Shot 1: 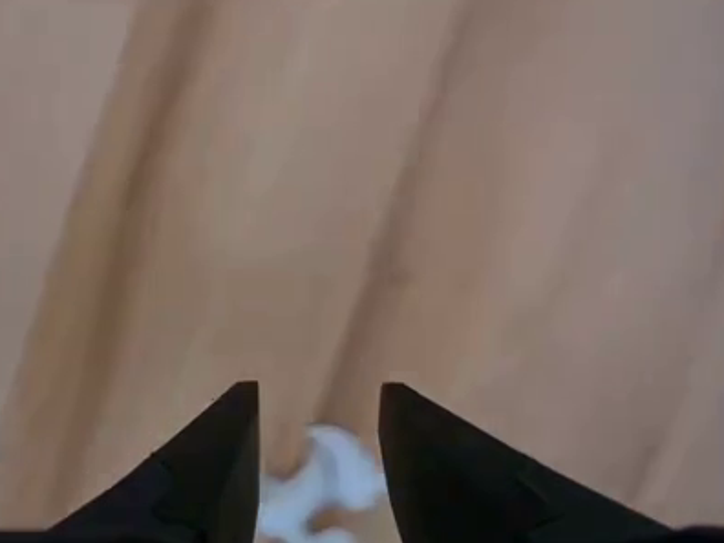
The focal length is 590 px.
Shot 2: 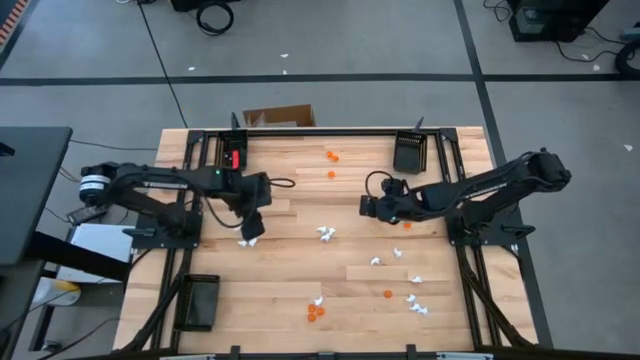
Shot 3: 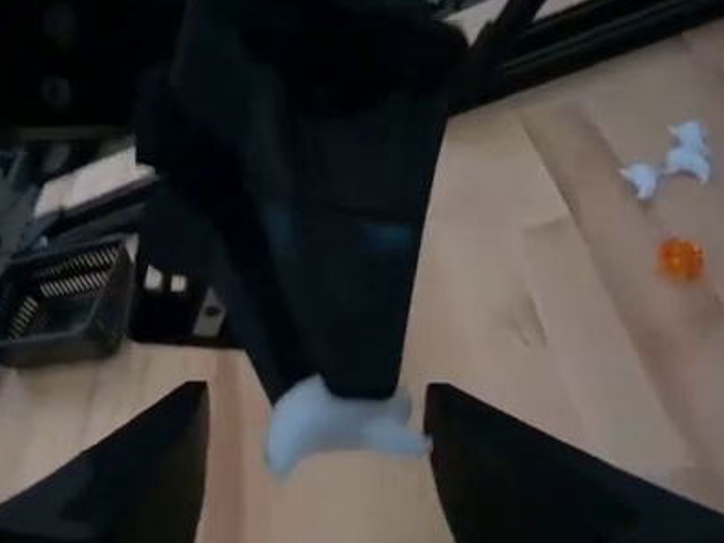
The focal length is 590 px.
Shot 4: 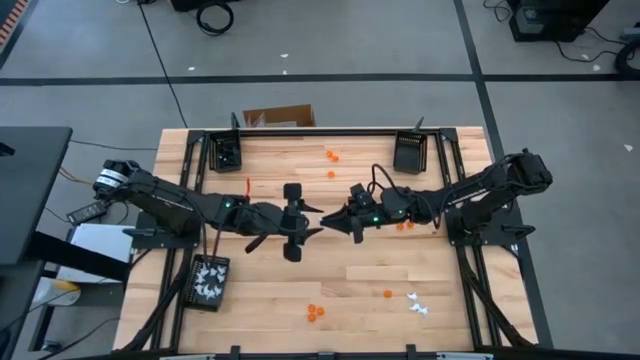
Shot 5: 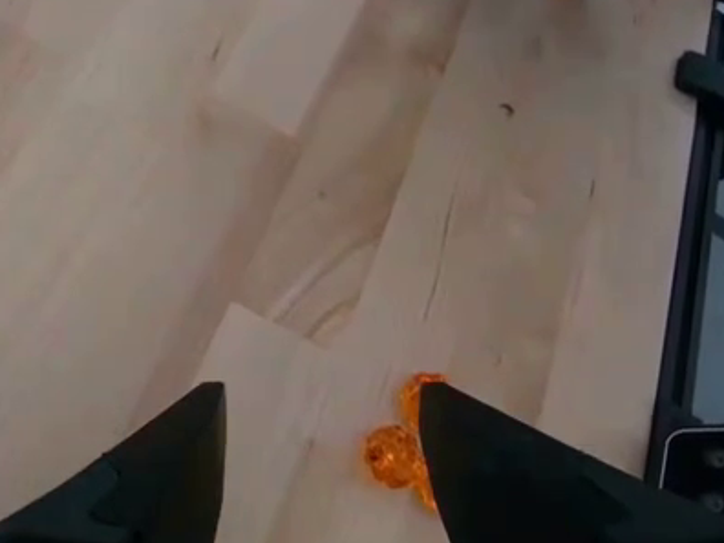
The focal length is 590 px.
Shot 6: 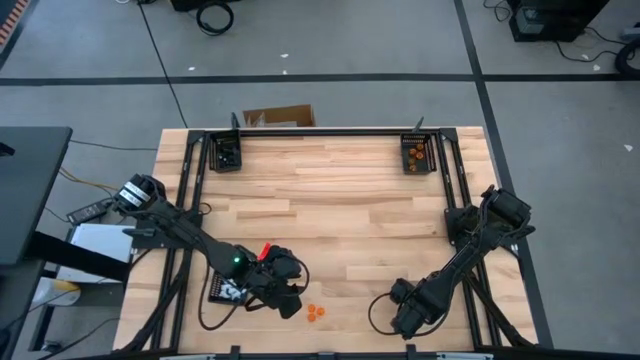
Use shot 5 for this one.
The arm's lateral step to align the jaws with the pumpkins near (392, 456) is 3 cm right.
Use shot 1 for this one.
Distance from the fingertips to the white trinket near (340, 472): 9 cm.
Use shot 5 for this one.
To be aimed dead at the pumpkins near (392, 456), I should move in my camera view down.
